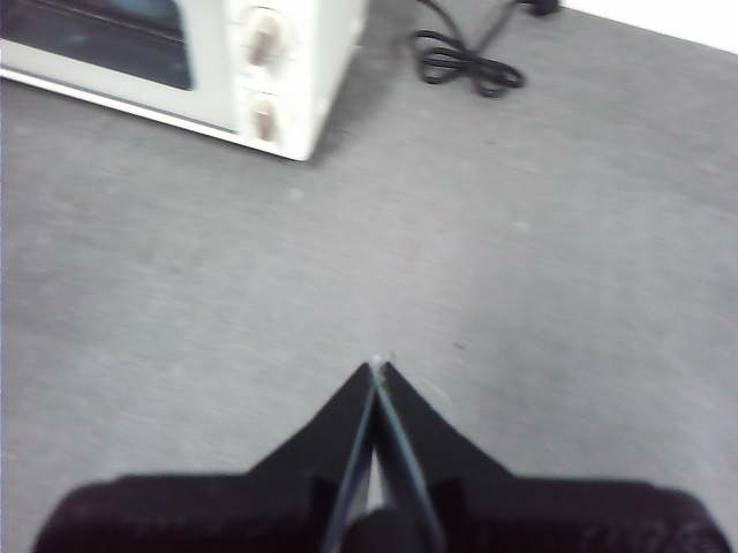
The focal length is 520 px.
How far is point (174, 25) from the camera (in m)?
0.385
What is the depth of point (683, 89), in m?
0.670
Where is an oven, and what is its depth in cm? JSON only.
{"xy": [313, 69], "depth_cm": 39.1}
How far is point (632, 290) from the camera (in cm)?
50.4
